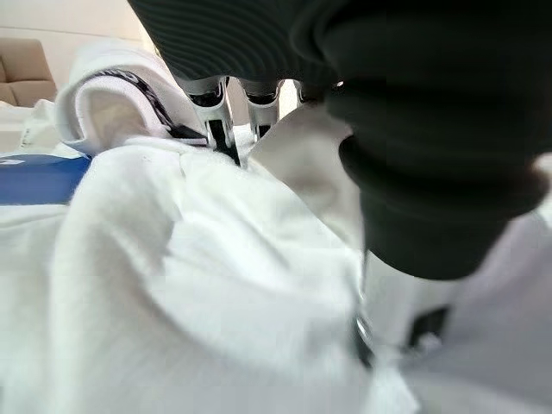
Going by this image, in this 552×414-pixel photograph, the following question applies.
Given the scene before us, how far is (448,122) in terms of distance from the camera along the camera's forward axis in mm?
41

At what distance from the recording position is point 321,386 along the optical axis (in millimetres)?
74

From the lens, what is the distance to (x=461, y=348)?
8.8cm

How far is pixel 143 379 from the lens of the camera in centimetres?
7.6

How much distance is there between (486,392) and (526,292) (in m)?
0.04

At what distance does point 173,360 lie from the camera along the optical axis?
3.07 inches

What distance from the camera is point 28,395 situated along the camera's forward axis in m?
0.07

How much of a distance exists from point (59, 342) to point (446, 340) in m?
0.12

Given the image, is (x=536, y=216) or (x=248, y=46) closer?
(x=248, y=46)

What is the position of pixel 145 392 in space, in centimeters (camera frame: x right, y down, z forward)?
(-4.0, 4.8, 7.7)

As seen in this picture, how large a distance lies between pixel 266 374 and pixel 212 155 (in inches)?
3.51

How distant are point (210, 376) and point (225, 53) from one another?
0.09 metres

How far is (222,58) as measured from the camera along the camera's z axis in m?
0.08

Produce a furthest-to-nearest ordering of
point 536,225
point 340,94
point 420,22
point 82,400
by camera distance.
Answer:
point 536,225 → point 82,400 → point 340,94 → point 420,22

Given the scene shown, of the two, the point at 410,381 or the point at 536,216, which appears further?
the point at 536,216

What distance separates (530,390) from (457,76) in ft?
0.31

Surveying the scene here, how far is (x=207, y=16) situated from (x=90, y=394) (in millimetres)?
104

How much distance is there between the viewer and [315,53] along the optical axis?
0.177ft

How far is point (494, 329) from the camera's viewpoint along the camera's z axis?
0.297 ft

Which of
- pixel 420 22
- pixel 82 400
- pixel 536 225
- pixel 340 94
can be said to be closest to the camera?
pixel 420 22

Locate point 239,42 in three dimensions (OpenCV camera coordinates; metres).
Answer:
(-0.012, -0.046, 0.068)

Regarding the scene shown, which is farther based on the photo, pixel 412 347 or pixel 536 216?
pixel 536 216

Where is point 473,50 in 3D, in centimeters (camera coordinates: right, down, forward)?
(2.6, -2.4, 3.7)
